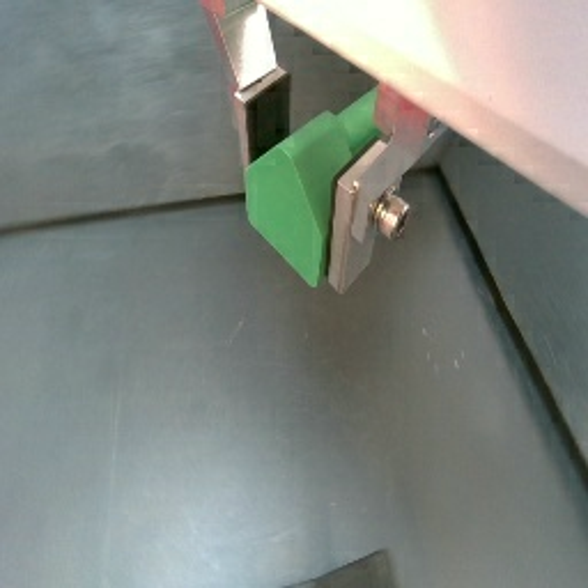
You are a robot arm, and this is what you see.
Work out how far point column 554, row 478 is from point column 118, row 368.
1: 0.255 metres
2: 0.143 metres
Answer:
1
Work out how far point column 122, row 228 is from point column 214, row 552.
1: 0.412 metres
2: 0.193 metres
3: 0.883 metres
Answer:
2
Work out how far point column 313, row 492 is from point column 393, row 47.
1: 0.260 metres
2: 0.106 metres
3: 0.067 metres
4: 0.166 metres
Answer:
4
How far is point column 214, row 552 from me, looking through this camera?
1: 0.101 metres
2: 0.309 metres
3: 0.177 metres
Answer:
3
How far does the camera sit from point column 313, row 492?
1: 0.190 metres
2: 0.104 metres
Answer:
1
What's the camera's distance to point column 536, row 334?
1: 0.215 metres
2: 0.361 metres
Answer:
1
